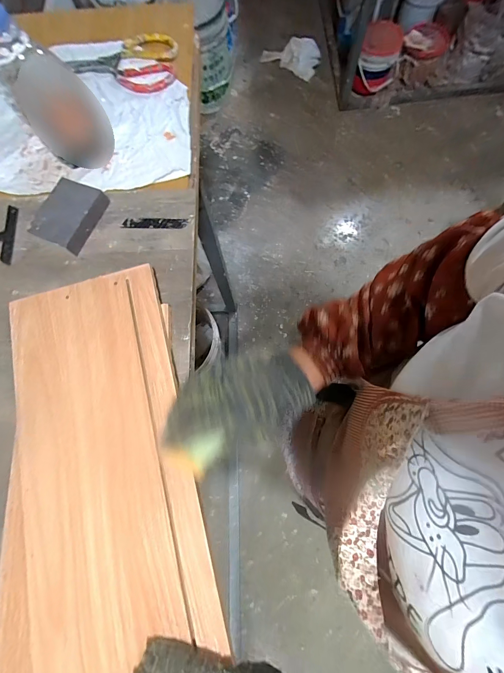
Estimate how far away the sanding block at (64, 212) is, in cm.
41.2
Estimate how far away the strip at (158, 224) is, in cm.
42.3
